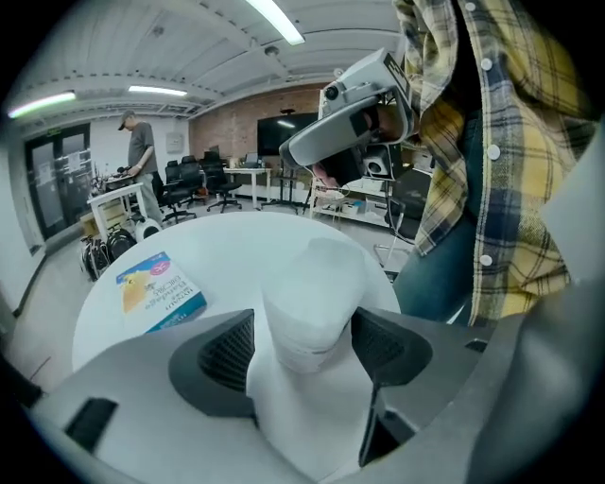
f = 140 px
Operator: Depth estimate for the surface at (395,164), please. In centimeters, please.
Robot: Maybe 15.4 cm.
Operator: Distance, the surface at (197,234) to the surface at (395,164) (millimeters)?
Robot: Roughly 387 mm.
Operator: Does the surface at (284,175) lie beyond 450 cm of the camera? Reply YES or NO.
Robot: NO
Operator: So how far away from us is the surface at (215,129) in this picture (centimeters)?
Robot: Looks like 293.3 cm.
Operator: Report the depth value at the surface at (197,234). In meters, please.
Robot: It's about 0.274 m away.
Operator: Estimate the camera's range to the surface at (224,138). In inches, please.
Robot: 116.4 in, roughly.
